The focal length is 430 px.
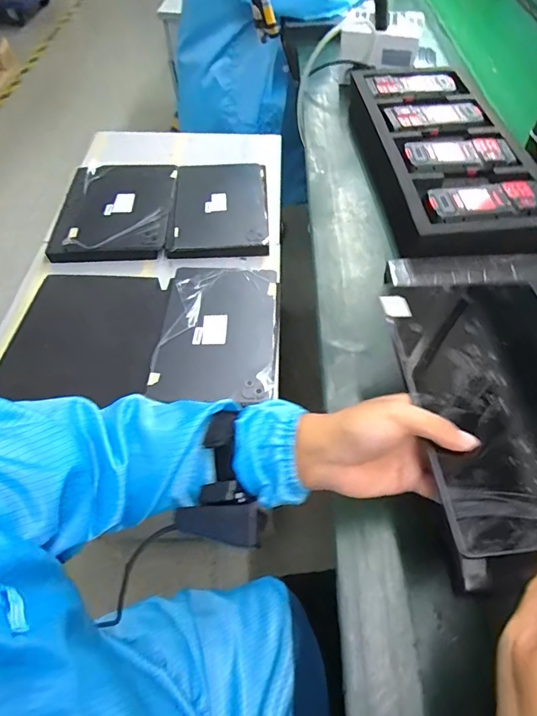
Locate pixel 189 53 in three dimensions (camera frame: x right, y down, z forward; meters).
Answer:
(-0.200, -0.793, 1.109)

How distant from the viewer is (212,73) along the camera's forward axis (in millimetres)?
1093

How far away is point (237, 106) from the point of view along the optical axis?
1149 mm

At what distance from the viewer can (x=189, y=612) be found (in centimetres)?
54.8

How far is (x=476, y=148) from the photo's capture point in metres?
0.626

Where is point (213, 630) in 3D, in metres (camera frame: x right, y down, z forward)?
(-0.060, 0.317, 0.530)

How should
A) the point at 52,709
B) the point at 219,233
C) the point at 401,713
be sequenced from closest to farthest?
the point at 52,709 < the point at 401,713 < the point at 219,233

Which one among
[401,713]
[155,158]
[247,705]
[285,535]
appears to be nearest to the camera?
[401,713]

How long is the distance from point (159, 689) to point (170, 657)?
5.3cm

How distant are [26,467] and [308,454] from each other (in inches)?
7.91

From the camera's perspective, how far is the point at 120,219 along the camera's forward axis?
0.791 metres

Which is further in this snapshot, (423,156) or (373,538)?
(423,156)

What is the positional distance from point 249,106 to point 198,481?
3.562ft

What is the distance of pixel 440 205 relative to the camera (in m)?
0.553

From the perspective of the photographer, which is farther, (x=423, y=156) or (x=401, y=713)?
(x=423, y=156)

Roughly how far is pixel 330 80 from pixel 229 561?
3.605 feet

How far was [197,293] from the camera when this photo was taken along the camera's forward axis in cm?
68.4

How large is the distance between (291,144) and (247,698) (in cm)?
125.4

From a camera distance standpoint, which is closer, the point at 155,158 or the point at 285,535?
the point at 155,158

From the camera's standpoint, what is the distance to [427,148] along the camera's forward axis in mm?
635

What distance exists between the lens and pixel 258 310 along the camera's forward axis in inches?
25.87

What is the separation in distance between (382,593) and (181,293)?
49.7 centimetres

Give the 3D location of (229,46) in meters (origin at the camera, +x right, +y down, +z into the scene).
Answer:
(-0.093, -0.787, 1.064)
